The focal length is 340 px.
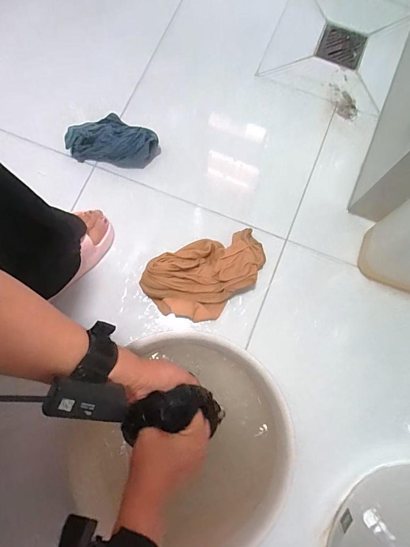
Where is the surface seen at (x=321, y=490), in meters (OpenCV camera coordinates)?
(0.194, 0.361, 0.567)

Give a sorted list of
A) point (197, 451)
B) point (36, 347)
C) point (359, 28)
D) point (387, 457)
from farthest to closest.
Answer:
1. point (359, 28)
2. point (387, 457)
3. point (197, 451)
4. point (36, 347)

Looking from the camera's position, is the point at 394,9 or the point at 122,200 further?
the point at 394,9

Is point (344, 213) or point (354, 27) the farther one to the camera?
point (354, 27)

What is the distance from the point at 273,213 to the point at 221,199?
4.10 inches

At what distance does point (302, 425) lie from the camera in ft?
2.020

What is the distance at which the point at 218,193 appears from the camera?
0.666 m

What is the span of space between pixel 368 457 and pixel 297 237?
39.4 centimetres

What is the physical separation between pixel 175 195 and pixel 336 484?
1.913 ft

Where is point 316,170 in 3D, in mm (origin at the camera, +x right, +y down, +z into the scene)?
(221, -204, 674)

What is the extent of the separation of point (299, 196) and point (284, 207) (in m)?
0.038

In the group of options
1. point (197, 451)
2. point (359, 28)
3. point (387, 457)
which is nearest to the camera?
point (197, 451)

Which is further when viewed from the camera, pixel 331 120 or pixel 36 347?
pixel 331 120

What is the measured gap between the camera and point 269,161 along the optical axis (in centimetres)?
68.5

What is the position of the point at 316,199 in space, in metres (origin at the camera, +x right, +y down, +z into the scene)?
(0.217, -0.145, 0.661)

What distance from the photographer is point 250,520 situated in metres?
0.458

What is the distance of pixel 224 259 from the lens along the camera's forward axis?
23.00 inches

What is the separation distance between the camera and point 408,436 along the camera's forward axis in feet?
1.888

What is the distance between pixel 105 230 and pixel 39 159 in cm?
20.8

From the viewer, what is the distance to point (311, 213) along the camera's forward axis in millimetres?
655

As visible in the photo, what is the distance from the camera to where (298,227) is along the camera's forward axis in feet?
2.122

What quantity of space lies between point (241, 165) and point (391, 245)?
31.7cm

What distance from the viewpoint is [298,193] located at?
663 mm
